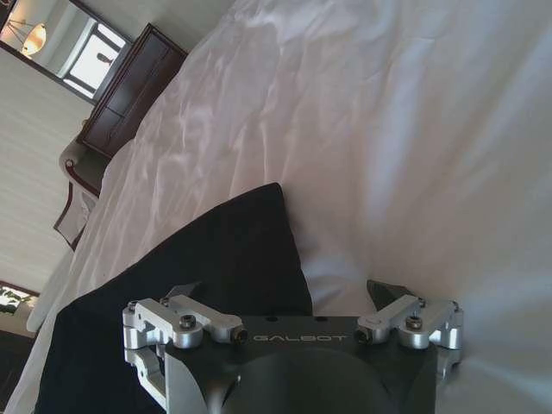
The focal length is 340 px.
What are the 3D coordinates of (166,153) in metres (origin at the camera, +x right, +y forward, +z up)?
(-0.225, 0.720, 0.122)

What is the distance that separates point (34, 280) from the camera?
3867 mm

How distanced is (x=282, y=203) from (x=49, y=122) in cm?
367.7

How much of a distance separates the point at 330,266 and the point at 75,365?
233 millimetres

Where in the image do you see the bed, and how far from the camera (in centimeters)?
(413, 128), 22.2 centimeters

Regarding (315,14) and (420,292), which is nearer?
(420,292)

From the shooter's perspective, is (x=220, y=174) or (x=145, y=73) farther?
(x=145, y=73)

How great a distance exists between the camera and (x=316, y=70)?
1.191 feet

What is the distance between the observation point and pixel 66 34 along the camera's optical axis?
2858mm

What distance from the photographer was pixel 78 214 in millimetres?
3418

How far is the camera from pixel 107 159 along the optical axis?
3.232 meters

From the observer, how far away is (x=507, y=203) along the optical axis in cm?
15.6

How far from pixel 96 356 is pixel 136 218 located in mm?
407

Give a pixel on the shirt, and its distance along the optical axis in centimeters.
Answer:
(185, 275), 28.6 centimeters

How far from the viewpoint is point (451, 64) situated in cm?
22.0

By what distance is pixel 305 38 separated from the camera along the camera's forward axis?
0.446 m

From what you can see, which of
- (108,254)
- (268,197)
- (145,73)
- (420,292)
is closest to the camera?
(420,292)

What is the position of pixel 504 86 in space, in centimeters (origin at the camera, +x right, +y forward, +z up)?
(12.6, 18.1, 6.7)

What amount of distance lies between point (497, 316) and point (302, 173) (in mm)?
184
